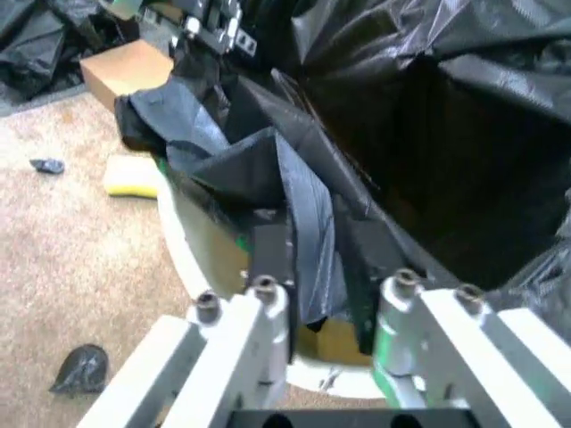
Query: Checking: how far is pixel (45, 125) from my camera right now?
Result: Approximately 65.3 centimetres.
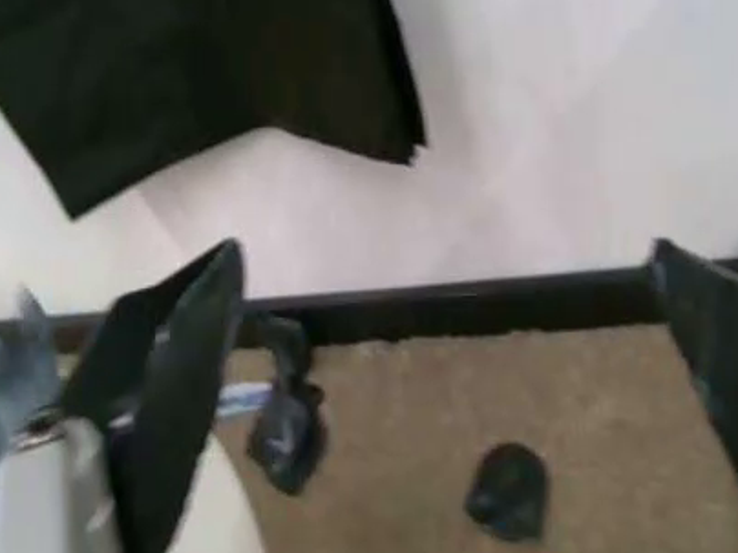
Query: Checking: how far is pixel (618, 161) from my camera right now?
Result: Approximately 42.5 centimetres.
